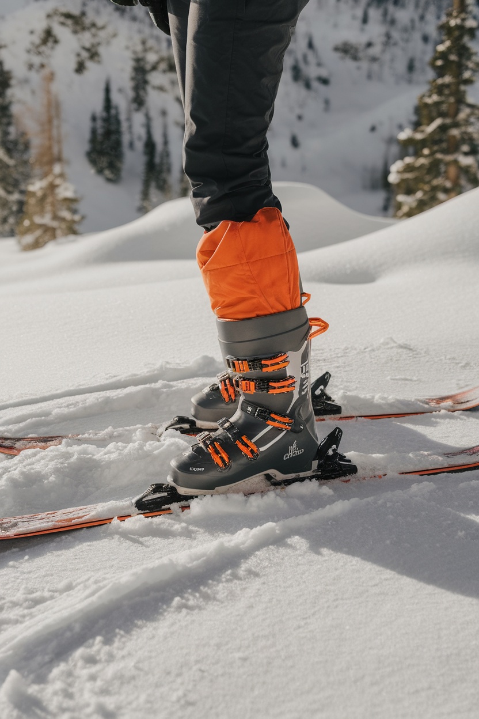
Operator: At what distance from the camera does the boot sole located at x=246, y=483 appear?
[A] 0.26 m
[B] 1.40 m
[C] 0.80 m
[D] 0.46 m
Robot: [B] 1.40 m
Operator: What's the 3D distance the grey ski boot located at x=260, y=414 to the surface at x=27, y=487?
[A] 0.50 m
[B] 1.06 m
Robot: [A] 0.50 m
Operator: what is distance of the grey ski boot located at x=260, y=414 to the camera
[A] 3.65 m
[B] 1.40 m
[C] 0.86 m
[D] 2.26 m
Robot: [B] 1.40 m
